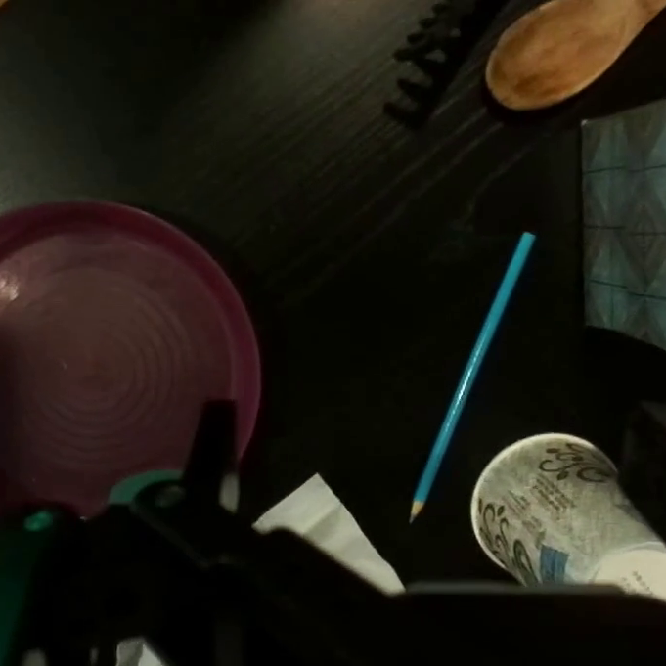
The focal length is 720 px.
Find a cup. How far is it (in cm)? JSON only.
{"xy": [563, 531], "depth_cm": 33.1}
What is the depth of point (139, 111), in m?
0.37
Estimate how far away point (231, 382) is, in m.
0.40
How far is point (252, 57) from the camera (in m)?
0.37
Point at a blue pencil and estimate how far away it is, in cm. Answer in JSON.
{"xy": [528, 238], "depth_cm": 38.7}
